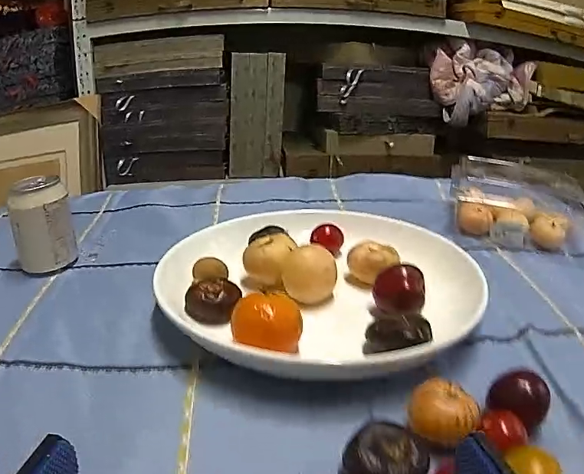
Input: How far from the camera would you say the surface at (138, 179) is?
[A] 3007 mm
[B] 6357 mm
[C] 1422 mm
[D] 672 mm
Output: C
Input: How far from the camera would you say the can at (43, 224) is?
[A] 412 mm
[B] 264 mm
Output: A
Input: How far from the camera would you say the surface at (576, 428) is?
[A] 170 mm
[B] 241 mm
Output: B
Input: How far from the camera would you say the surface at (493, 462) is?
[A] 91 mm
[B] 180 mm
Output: A
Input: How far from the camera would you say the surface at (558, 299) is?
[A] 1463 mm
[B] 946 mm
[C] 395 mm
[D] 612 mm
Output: C
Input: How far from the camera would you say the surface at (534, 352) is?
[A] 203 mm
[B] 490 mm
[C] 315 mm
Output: C
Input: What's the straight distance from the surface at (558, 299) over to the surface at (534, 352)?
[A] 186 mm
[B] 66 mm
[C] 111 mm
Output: C
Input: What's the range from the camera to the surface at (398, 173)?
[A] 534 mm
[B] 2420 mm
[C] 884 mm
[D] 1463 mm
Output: D
